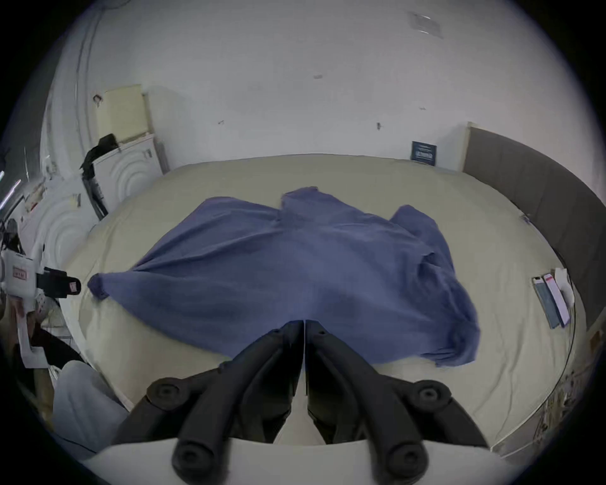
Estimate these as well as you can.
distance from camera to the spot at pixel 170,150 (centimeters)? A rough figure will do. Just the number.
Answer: 105
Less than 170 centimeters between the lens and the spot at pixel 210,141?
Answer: yes
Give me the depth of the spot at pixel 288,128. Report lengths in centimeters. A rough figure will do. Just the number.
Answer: 91
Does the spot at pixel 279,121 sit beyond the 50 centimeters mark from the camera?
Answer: yes
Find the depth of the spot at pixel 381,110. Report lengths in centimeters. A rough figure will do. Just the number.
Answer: 75
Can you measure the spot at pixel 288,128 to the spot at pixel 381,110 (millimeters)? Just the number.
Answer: 540
